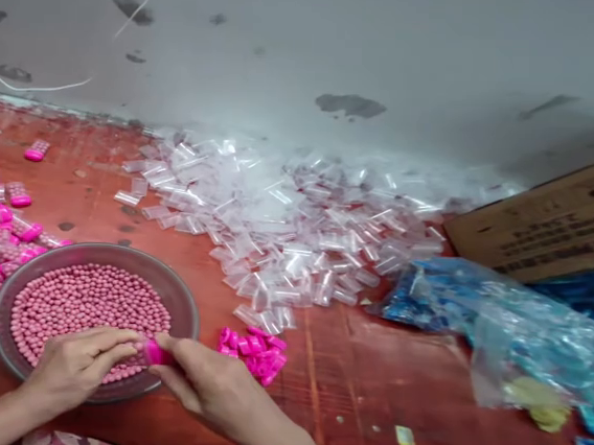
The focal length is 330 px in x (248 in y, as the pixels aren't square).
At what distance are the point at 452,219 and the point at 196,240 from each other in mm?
745

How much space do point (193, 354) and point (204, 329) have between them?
1.174 feet

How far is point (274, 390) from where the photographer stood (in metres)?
0.600

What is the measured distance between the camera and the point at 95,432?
39.0 cm

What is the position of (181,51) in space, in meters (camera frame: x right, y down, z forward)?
(-0.212, -0.459, 0.676)

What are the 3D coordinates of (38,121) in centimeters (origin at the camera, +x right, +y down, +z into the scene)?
(-55.6, -33.9, 63.0)

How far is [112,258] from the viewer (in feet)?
1.583

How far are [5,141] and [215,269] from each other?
0.596 m

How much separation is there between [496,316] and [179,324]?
0.544 m

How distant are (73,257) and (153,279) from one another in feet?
0.475

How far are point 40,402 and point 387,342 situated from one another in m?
0.753

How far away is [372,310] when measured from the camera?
2.821 ft

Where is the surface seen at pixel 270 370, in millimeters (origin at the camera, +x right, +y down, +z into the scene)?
(-32, 337, 595)

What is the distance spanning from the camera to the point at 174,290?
493 mm

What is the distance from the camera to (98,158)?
0.663 m

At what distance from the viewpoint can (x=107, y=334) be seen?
0.248 meters

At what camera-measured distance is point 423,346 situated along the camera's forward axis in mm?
896

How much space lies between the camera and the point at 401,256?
0.997 meters
